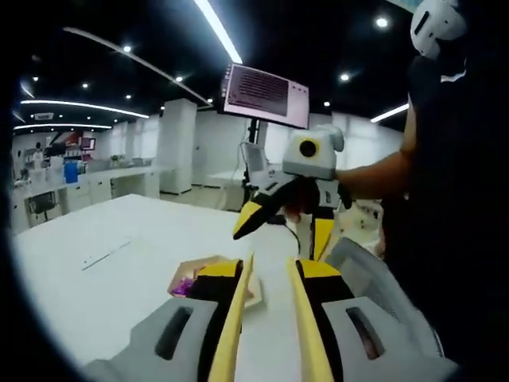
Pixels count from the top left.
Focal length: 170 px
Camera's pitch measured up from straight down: 79°
